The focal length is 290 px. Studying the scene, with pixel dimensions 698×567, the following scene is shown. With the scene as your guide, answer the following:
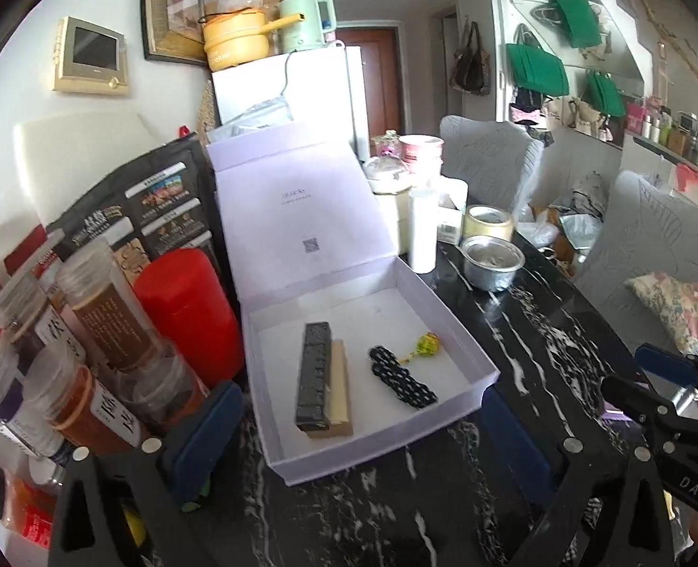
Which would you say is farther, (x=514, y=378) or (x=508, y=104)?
(x=508, y=104)

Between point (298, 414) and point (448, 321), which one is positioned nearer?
point (298, 414)

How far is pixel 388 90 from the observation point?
3.198m

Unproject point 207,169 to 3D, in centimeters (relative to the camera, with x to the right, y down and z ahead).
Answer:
(-18.8, -15.2, 33.3)

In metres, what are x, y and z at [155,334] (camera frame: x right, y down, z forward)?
(-0.175, 0.043, 0.217)

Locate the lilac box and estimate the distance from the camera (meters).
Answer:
(475,357), 0.270 meters

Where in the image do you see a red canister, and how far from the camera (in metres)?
(185, 305), 0.253 metres

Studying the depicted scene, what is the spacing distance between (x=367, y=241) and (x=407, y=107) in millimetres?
3594

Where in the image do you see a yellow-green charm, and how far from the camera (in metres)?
(427,344), 0.313 metres

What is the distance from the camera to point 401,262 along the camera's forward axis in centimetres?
38.9

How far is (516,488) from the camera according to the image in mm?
186

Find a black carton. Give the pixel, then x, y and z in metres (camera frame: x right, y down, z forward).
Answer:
[314, 373], at (-0.032, 0.082, 0.256)

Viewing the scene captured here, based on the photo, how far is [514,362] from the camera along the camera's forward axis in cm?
30.1

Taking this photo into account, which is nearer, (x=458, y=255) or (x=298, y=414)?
(x=298, y=414)

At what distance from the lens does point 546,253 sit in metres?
1.512

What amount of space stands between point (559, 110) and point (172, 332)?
8.054 feet

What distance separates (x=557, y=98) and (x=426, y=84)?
1.628 meters

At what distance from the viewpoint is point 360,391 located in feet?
0.981

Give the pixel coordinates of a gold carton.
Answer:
(339, 395)

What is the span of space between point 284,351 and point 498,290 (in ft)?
1.063

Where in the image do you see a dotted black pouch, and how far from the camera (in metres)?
[401, 383], 0.275 metres

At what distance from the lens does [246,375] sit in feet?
1.090

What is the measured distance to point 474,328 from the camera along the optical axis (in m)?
0.353
